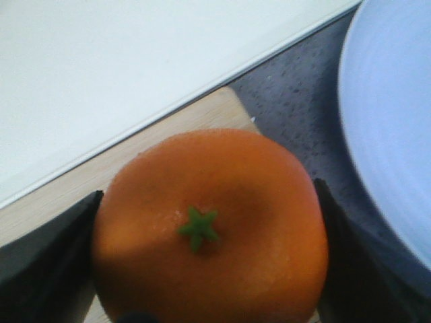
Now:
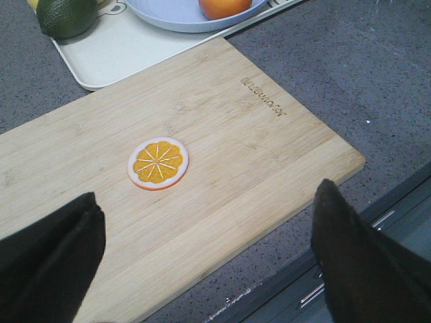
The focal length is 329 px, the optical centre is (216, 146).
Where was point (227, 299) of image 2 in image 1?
out of view
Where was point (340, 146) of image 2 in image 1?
out of view
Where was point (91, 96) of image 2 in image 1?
out of view
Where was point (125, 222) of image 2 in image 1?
out of view
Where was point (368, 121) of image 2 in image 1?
out of view
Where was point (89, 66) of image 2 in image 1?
out of view
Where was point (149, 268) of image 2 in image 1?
out of view
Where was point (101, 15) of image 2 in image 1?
out of view
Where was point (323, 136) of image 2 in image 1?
out of view
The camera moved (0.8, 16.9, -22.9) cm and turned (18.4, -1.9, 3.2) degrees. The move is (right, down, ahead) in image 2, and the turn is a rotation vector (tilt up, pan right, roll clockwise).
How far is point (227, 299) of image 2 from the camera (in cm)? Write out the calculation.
In image 1: out of view, so can't triangulate
Estimated depth ≈ 25.0 cm
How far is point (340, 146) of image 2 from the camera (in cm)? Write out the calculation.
In image 1: out of view, so can't triangulate
Estimated depth ≈ 30.6 cm
